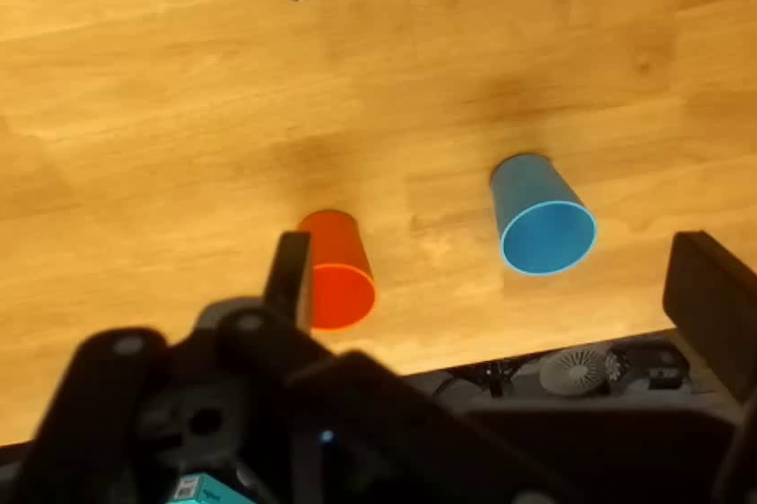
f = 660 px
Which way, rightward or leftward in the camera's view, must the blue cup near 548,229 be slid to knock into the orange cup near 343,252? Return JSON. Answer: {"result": "leftward"}
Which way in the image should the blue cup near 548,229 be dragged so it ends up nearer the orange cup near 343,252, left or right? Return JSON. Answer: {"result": "left"}
